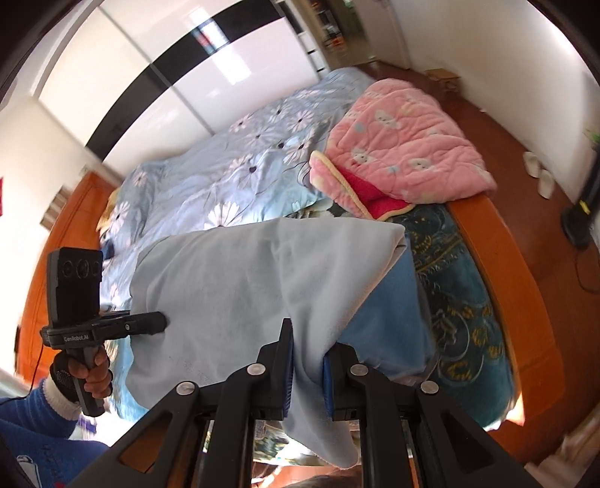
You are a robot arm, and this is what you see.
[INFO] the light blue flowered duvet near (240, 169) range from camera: 82.7 centimeters
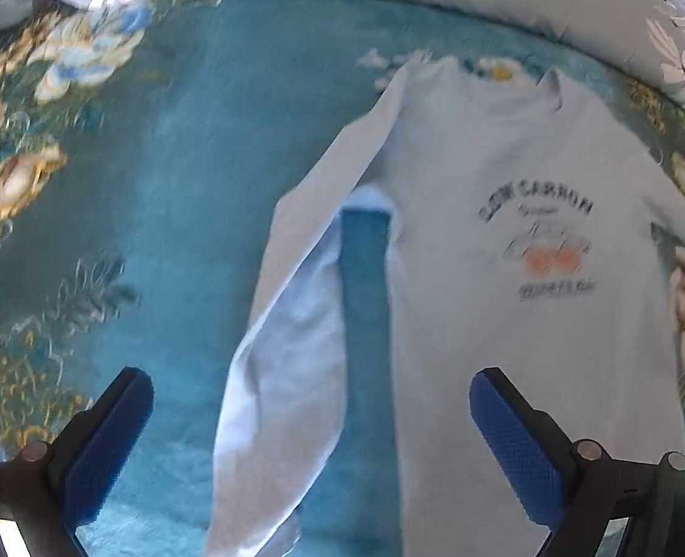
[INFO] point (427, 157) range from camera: 31.1 centimeters
